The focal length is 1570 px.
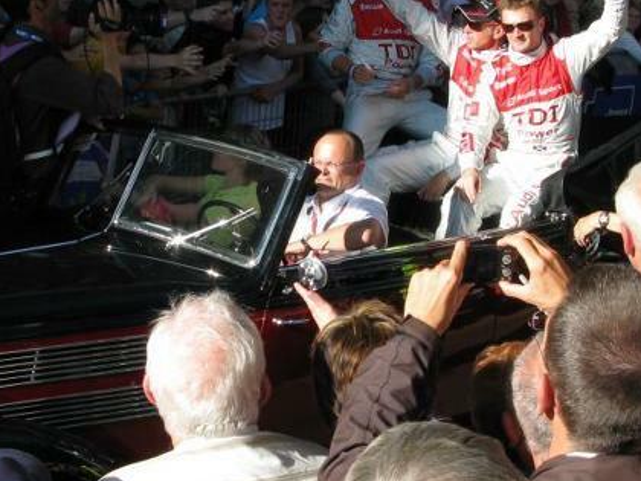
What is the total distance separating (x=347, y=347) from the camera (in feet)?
13.5

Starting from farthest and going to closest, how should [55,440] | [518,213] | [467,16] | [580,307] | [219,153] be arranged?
[467,16]
[518,213]
[219,153]
[55,440]
[580,307]

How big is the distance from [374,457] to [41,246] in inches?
142

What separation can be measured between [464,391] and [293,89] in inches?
151

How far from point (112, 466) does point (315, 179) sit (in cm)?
147

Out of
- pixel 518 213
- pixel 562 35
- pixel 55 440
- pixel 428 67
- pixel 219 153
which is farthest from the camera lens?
pixel 562 35

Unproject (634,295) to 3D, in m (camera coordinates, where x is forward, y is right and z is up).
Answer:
(3.34, 0.67, -0.12)

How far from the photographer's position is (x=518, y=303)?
6704mm

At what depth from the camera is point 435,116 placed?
9.79 m

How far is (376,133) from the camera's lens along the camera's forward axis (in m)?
9.74

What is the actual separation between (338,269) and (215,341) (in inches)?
95.0

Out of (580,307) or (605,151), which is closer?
(580,307)

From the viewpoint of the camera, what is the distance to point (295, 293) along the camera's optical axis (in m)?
5.84

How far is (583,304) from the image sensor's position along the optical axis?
10.9 ft

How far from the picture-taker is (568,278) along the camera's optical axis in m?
4.35

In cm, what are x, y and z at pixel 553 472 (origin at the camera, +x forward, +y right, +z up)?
(318, 47, -47)

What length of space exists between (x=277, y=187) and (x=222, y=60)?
353 centimetres

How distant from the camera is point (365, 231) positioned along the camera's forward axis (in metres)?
6.30

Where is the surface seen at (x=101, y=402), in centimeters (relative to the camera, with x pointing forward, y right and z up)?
(556, -78, -57)

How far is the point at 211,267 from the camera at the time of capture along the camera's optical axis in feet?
19.2

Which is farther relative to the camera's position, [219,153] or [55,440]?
[219,153]

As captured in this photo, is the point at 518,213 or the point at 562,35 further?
the point at 562,35

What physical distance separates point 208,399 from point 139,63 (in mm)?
5332
